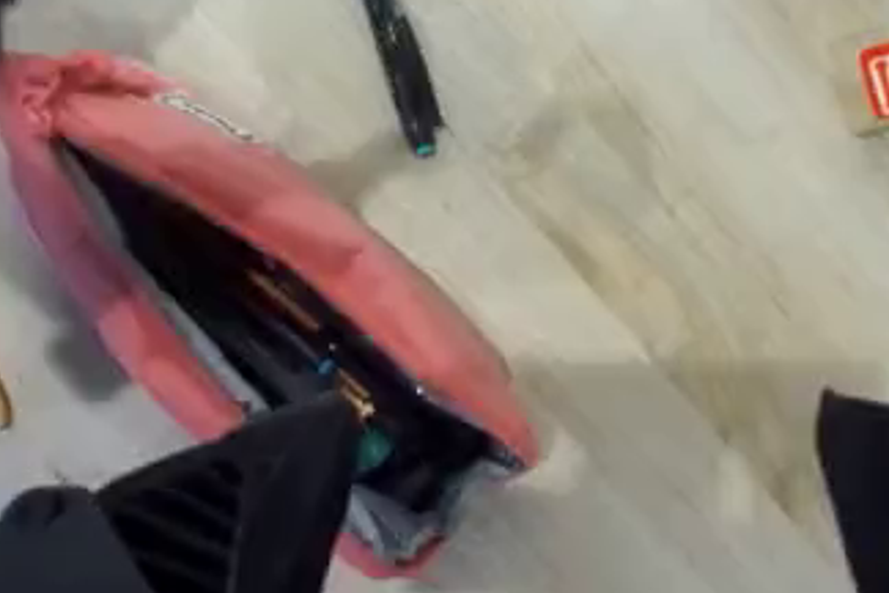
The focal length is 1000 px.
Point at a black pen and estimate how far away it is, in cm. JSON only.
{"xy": [396, 42], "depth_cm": 40.6}
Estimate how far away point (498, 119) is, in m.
0.418
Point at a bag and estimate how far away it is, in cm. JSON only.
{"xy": [256, 308], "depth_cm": 37.1}
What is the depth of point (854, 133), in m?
0.429
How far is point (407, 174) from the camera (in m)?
0.415
